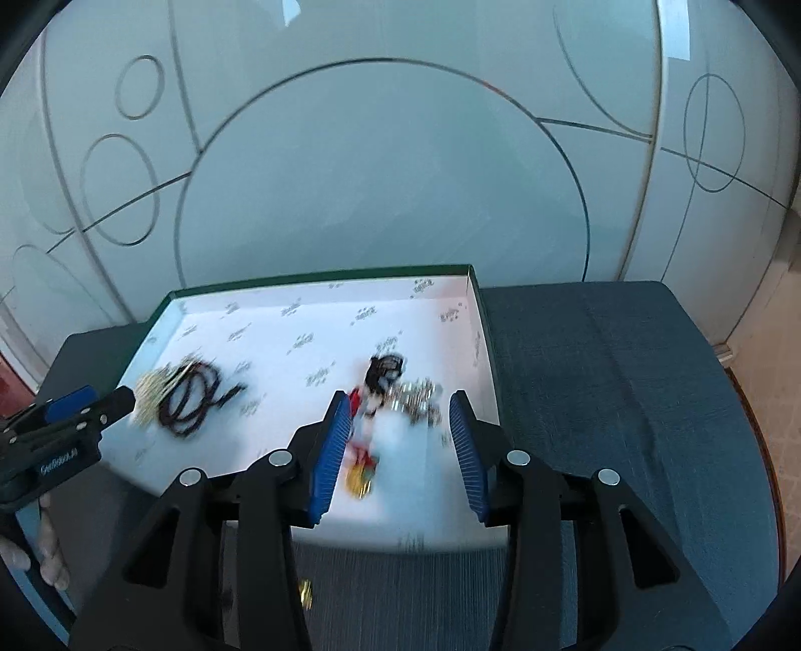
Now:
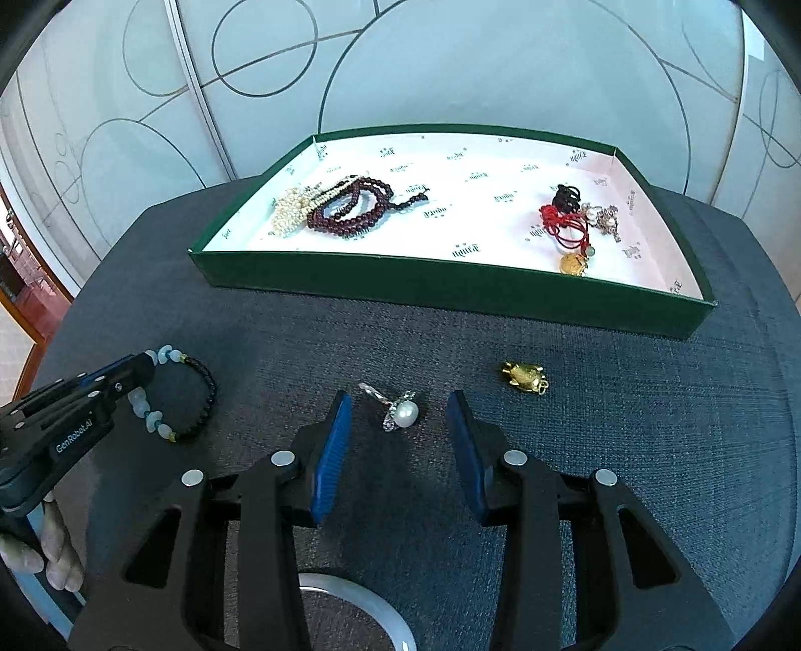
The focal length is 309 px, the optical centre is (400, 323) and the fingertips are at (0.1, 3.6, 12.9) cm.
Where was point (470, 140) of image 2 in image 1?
[301, 291]
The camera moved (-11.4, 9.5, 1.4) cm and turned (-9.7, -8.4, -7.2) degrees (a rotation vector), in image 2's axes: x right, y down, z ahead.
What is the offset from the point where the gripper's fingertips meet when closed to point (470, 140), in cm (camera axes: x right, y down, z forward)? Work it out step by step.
In image 1: (301, 291)
Lens distortion: too large to triangulate
Estimated depth ≈ 26.3 cm
Right of the camera ≈ 6.9 cm
Down from the camera ≈ -18.2 cm
Offset = (right, down, depth) - fingertips = (6.9, -18.2, 26.3) - (0.1, 3.6, 12.9) = (6.8, -21.8, 13.4) cm
Between the fingers? no
